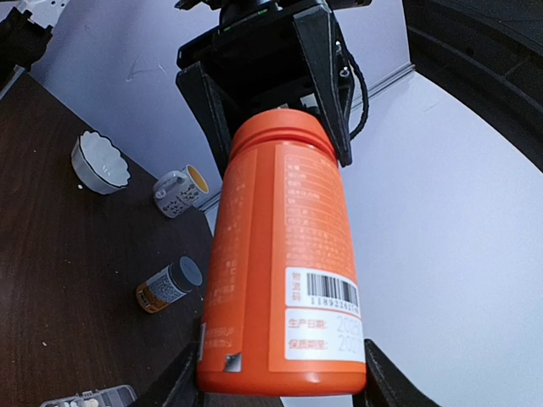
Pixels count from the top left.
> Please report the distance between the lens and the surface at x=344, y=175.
Approximately 0.86 m.
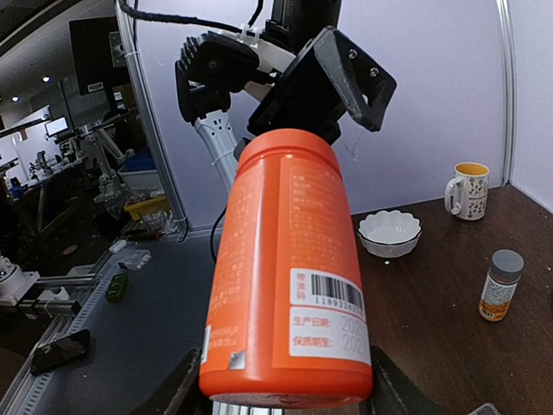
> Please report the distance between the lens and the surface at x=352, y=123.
Approximately 0.71 m.
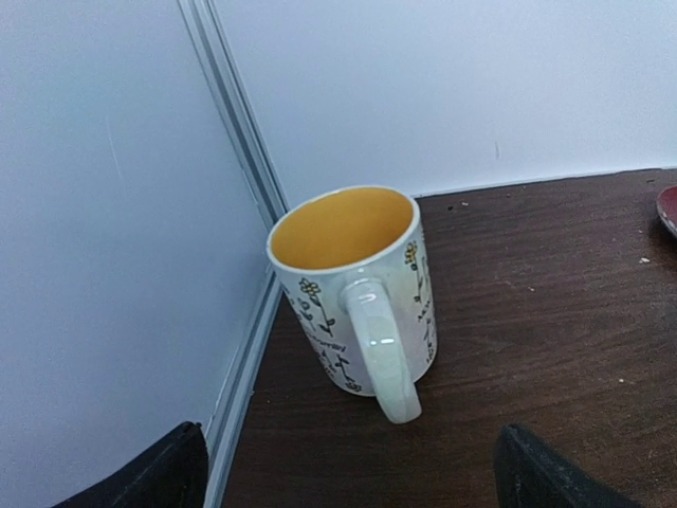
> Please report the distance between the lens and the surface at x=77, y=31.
Approximately 0.18 m.
